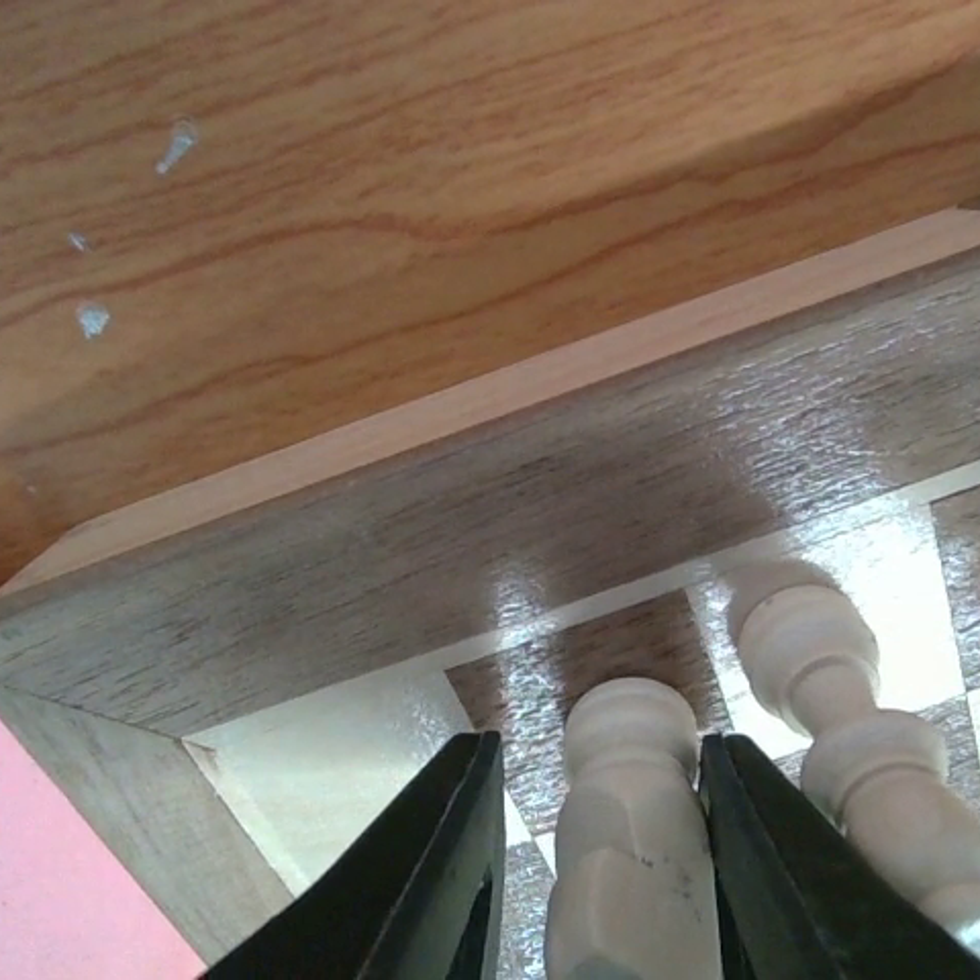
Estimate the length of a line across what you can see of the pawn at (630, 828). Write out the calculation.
True size ~ 1.5 cm
Opposite edges: (556, 828), (705, 828)
Size in pixels = 705 - 556 = 149 px
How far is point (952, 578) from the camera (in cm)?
9.8
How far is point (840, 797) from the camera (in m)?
0.072
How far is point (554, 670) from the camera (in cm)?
9.8
